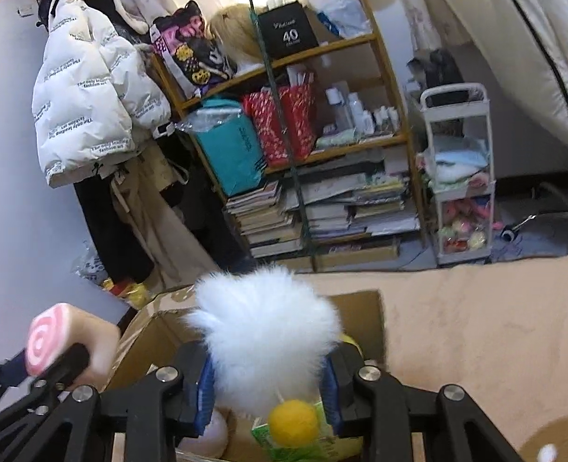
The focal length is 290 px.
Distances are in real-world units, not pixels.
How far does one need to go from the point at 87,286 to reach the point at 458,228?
144.7cm

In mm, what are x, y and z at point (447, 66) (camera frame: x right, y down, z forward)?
(401, -400, 532)

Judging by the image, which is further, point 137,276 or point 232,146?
point 137,276

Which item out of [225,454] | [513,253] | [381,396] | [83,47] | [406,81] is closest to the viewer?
[381,396]

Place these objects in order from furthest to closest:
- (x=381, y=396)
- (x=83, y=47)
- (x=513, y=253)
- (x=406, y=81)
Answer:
1. (x=406, y=81)
2. (x=513, y=253)
3. (x=83, y=47)
4. (x=381, y=396)

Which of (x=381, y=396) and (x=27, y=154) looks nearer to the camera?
(x=381, y=396)

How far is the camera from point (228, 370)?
8.9 centimetres

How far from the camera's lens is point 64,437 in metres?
0.04

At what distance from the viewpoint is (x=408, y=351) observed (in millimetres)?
269

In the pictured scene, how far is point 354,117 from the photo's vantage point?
2.899ft

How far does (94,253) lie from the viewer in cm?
97.5

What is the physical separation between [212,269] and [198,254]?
0.08 m

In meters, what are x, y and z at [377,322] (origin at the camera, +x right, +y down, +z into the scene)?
(0.082, 0.078, 0.233)

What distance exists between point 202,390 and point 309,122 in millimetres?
894

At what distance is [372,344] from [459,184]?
63.2cm

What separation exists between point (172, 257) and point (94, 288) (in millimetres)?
402

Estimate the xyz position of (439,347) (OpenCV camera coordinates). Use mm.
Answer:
(166, 121, 256)

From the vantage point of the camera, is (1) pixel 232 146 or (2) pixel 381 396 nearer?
(2) pixel 381 396

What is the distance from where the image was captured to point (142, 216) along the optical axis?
96.3cm

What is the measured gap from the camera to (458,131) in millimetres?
810

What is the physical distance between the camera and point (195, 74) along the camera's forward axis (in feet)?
2.62

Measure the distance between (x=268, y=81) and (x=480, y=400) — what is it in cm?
91.3

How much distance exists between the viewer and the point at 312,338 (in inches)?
3.53
